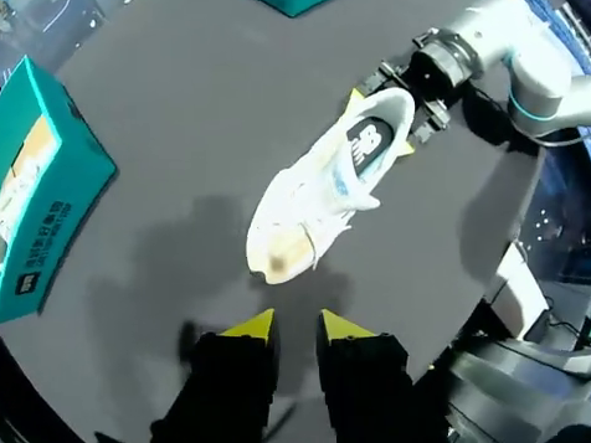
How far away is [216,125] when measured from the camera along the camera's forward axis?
1.185 feet

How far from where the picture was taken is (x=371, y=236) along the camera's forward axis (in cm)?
37.3

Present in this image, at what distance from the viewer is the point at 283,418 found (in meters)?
0.349

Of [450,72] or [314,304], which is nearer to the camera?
[450,72]

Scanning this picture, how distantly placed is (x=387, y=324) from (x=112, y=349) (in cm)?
46.6

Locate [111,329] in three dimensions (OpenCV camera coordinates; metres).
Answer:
(-0.312, 0.181, 0.334)

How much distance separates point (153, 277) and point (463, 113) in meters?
0.608

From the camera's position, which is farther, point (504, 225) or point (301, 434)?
point (504, 225)

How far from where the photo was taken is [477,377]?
47.6 cm

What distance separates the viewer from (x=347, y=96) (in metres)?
0.379

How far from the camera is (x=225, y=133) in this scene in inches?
14.25

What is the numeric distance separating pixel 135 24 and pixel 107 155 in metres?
0.299

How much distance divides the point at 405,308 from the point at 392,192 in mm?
183

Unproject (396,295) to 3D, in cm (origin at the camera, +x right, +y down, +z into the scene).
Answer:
(15.4, 11.6, 37.3)

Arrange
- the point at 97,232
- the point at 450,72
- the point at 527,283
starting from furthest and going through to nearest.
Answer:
the point at 527,283
the point at 97,232
the point at 450,72

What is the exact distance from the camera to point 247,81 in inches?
14.44

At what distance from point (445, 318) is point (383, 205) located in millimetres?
230

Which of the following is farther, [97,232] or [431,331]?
[431,331]

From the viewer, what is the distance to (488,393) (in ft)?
1.337

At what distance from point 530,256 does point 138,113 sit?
2.098 meters

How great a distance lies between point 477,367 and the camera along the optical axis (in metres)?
0.502

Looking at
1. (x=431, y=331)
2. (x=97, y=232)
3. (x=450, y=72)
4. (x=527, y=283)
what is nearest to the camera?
(x=450, y=72)

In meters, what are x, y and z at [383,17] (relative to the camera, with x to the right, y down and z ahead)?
(0.170, -0.412, 0.391)
